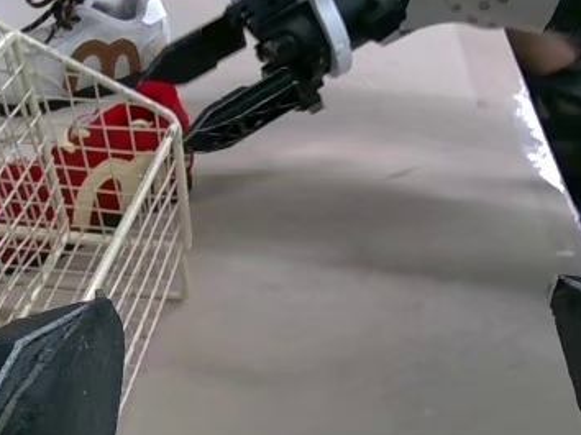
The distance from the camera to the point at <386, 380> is 30 cm.
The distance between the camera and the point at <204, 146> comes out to 37 cm.
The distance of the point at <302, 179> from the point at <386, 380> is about 16 cm.
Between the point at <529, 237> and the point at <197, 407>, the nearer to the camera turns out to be the point at <197, 407>.
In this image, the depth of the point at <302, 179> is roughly 42 cm.
